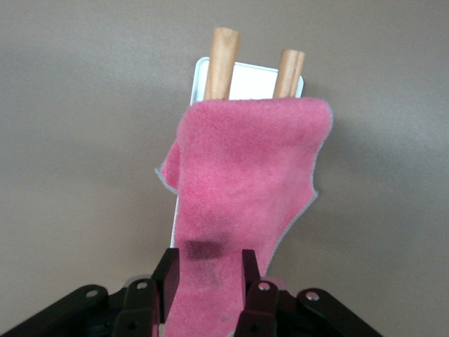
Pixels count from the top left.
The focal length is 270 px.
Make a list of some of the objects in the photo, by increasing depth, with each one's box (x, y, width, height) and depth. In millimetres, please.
wooden stick: [204, 27, 36, 73], 147 mm
pink cloth: [160, 98, 172, 239], 162 mm
wooden stick: [274, 50, 31, 48], 174 mm
white tray: [170, 57, 134, 191], 261 mm

